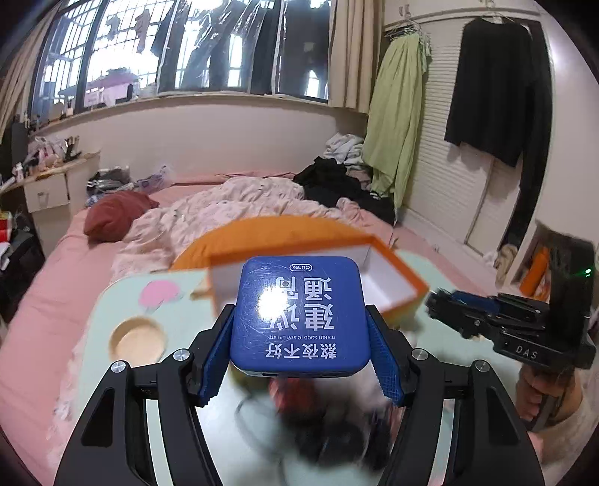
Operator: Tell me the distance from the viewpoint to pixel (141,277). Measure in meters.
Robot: around 0.284m
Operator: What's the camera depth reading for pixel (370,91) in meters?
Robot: around 1.181m
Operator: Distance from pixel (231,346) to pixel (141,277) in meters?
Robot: around 0.275m
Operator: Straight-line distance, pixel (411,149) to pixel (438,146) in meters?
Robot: around 0.154m
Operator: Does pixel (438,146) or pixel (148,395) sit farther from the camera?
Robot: pixel (438,146)
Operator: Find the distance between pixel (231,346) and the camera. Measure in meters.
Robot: around 0.096m
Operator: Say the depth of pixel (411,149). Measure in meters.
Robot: around 1.048m
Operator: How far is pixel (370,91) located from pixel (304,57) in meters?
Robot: around 0.551m
